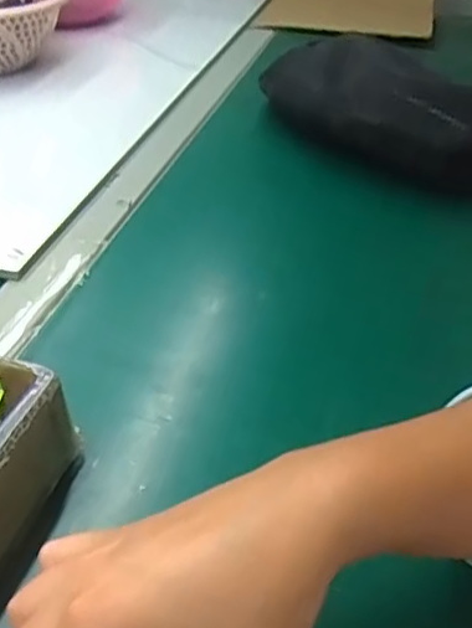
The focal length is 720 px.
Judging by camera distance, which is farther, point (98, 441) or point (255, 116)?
point (255, 116)

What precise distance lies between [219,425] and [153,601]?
7.13 inches

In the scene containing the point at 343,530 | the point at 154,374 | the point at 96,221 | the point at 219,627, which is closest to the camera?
the point at 219,627

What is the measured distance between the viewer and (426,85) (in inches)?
24.75

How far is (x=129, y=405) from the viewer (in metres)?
0.375

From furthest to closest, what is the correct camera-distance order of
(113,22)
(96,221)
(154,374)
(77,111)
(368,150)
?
(113,22), (77,111), (368,150), (96,221), (154,374)

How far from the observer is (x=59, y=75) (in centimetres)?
77.5

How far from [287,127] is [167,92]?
0.209 meters

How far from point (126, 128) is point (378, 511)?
2.187 feet

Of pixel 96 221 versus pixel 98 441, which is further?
pixel 96 221

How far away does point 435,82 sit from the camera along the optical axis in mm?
642

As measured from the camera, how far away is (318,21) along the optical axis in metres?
1.079

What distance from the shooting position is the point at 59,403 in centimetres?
32.2

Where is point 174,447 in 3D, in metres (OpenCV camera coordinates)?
(-0.031, 0.068, 0.359)

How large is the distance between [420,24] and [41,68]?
0.579 m

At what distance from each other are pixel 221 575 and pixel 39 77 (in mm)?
675

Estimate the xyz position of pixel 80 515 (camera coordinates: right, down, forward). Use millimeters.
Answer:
(-72, 94, 323)

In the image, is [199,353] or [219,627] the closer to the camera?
[219,627]

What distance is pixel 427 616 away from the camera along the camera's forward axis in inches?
11.09

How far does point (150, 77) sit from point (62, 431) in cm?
56.9

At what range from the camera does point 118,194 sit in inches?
22.09

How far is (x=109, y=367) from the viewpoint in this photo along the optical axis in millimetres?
400

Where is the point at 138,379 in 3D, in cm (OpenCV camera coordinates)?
(-5.5, 3.7, 39.7)
